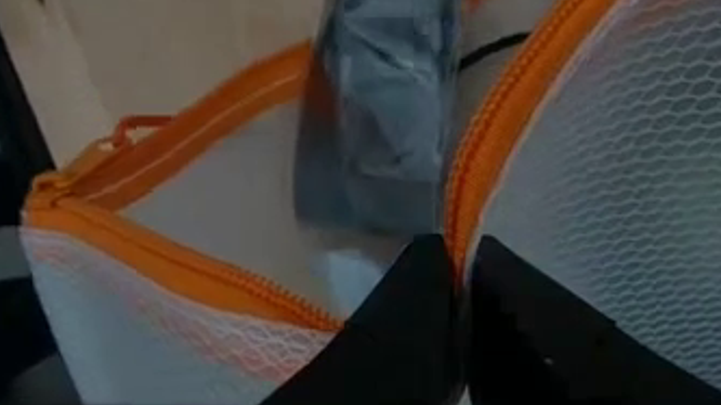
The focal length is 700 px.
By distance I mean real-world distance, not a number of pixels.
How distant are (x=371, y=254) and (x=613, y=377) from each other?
0.632ft

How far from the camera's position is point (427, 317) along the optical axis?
7.5 cm

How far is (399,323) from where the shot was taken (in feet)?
0.241

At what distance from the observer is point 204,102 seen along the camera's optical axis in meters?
0.268

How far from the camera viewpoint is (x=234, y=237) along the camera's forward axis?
0.271 metres

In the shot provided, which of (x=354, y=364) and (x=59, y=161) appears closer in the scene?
(x=354, y=364)

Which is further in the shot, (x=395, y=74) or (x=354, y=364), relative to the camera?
(x=395, y=74)

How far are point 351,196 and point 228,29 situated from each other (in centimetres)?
8.1

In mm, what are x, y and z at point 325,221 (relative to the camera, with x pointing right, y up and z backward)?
(-12, -7, -256)

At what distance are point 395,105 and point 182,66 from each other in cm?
9.1

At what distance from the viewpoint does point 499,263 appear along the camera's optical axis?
9.1 centimetres

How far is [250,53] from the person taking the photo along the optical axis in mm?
262

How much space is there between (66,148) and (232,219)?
80mm

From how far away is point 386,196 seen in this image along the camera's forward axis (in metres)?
0.240

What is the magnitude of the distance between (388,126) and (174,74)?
0.304 feet

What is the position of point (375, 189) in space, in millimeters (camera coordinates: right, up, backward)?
(5, 5, -240)

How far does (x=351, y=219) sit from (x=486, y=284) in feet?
0.543

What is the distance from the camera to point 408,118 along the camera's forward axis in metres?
0.234

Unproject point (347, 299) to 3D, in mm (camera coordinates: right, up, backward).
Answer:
(-5, -35, -261)

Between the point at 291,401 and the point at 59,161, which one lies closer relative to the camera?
the point at 291,401

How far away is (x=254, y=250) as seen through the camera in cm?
26.9
